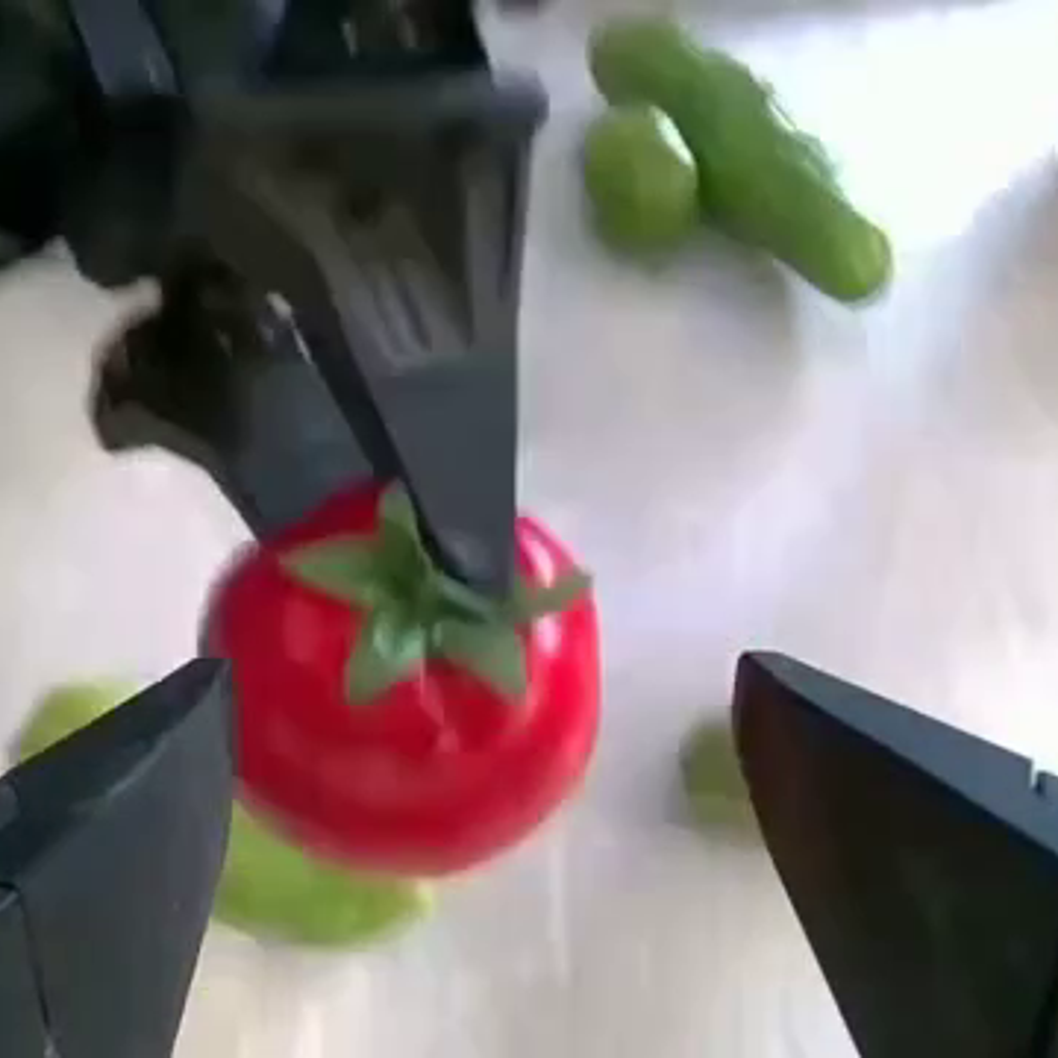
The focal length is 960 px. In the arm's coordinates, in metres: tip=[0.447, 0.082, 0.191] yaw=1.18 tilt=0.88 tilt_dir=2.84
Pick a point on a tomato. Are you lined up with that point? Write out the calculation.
Tomato: at (404, 692)
Where the gripper would land, going straight down: (510, 777)
Gap right in the picture ≈ -0.014 m
Gap up in the picture ≈ 0.011 m
Picture right, in the arm's axes = (cos(yaw), sin(yaw)) = (cos(1.18), sin(1.18)) = (0.381, 0.925)
Picture up, in the arm's axes = (-sin(yaw), cos(yaw)) = (-0.925, 0.381)
Move = gap right * picture right + gap up * picture up = -0.014 * (0.381, 0.925) + 0.011 * (-0.925, 0.381) = (-0.016, -0.009) m
Target = tip + move = (0.447, 0.082) + (-0.016, -0.009) = (0.431, 0.073) m
Length of the move = sqrt((-0.016)^2 + (-0.009)^2) = 0.018 m
Lined up (within 0.02 m)? 0.018 < 0.02, so yes
